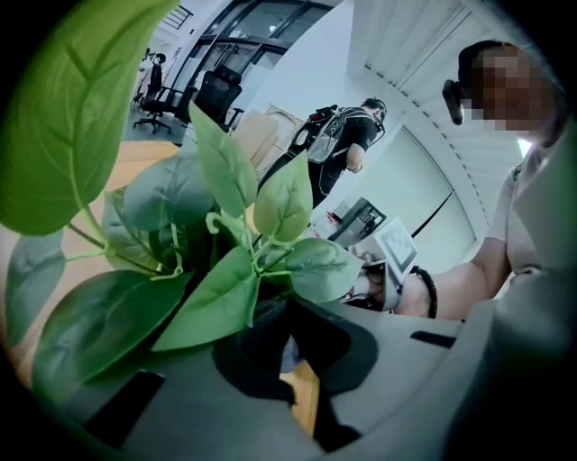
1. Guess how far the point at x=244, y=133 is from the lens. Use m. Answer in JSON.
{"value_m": 2.010}
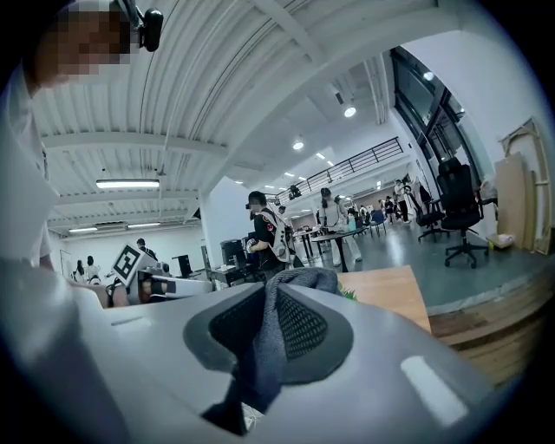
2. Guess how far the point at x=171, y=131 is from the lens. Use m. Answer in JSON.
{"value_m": 1.351}
